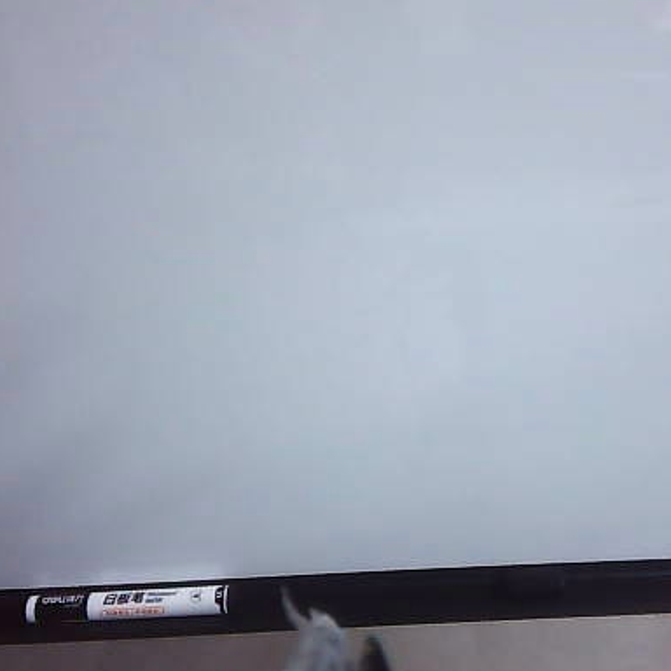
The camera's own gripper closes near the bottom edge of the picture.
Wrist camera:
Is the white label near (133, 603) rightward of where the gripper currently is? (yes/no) no
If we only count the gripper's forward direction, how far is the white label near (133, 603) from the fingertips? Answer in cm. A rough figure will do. 25
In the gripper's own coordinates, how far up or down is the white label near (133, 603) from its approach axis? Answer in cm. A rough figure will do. 26 down
